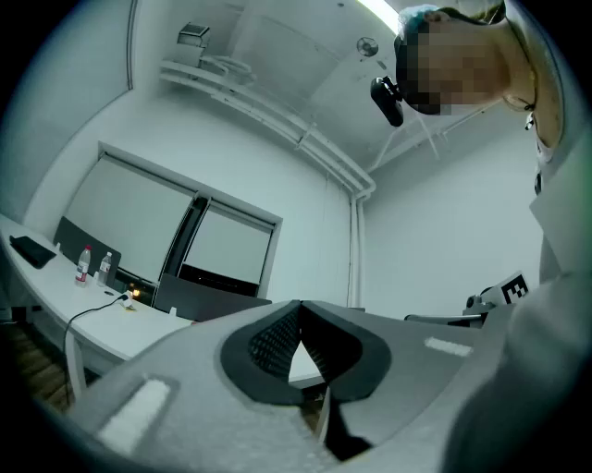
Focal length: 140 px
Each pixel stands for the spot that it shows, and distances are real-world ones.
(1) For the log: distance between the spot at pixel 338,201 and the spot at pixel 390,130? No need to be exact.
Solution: 62 in
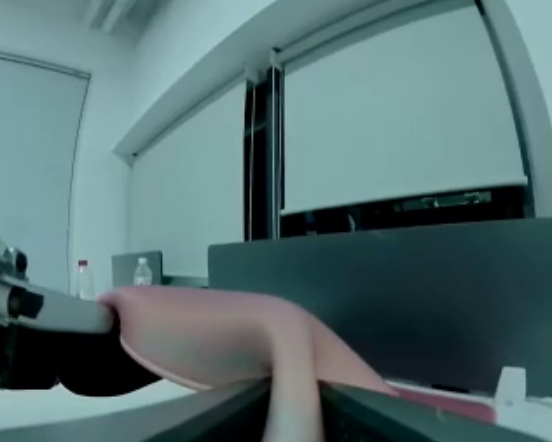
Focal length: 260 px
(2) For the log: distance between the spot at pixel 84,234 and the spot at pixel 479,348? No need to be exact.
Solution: 79 in
